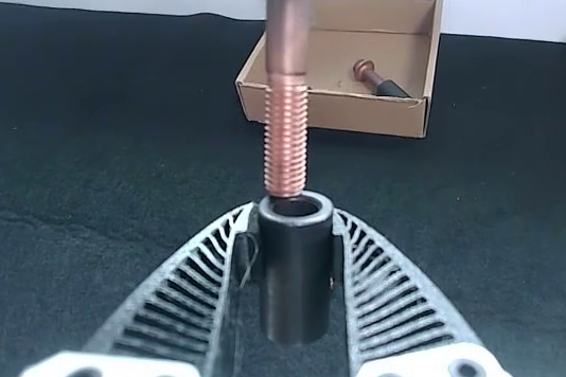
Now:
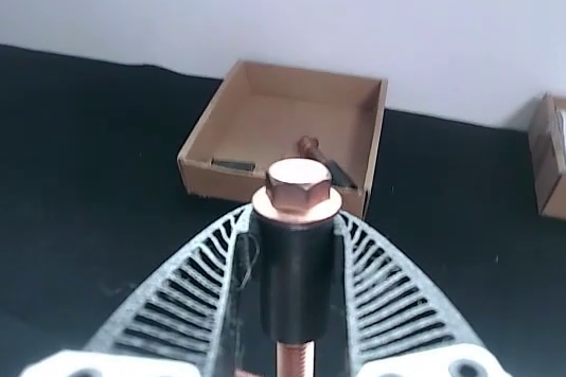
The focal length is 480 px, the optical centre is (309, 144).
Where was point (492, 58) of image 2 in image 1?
out of view
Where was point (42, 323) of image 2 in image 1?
[118, 230]
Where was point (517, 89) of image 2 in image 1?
out of view
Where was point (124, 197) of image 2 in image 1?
[187, 125]
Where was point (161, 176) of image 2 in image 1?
[221, 106]
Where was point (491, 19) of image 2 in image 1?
out of view
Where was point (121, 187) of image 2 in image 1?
[184, 117]
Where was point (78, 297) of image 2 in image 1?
[150, 208]
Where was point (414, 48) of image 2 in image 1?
out of view
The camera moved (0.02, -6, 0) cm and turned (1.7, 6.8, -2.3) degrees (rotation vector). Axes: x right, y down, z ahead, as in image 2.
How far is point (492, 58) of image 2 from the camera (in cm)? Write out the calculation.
Match in image 1: out of view, so can't triangulate
Depth ≈ 46.0 cm
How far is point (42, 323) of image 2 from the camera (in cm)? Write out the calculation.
Match in image 1: (118, 230)
Lens distortion: small
Without the rotation = (118, 230) rotated by (-1.7, -6.8, 2.3) degrees = (43, 241)
Shift in y = 241 - 323 = -82 px
Pixels from centre = 241 - 144 = 97 px
Depth = (focal length · move down - pixels from centre · move ahead) / shift = (480 · (-6) - 97 · 0) / (-82) = (-2880 - 0) / (-82) = -2880 / (-82) = 35.1 cm
